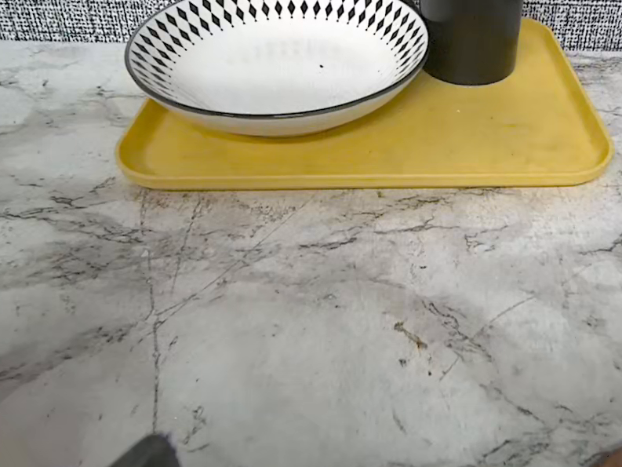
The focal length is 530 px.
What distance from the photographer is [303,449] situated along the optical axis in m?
0.218

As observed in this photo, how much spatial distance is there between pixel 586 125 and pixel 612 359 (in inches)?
7.10

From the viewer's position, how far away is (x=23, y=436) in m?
0.244

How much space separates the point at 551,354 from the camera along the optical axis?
0.227m

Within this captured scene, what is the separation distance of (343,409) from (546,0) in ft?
1.307

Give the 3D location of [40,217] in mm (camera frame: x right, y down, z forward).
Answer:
(-145, -11, 339)

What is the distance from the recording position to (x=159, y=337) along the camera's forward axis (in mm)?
266

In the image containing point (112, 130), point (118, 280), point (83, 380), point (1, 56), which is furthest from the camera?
point (1, 56)

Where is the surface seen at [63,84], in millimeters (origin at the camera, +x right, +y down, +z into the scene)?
(-184, -111, 453)

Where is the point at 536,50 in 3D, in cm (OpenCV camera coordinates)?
(20.0, -15.2, 42.6)

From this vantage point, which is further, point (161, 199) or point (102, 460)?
point (161, 199)

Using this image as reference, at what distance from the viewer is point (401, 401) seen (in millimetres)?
224

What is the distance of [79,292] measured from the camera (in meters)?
0.294

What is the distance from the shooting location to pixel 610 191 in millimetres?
295

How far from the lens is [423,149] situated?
13.40 inches

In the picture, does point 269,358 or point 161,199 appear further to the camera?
point 161,199

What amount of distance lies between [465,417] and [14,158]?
1.052 feet

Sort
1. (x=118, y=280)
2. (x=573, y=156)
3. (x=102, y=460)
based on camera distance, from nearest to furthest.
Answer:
(x=102, y=460), (x=118, y=280), (x=573, y=156)

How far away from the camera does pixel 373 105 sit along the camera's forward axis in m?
0.332

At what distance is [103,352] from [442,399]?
15.0cm

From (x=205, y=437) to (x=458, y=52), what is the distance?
0.963 feet

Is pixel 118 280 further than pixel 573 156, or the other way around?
pixel 573 156

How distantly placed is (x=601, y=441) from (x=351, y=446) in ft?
0.324
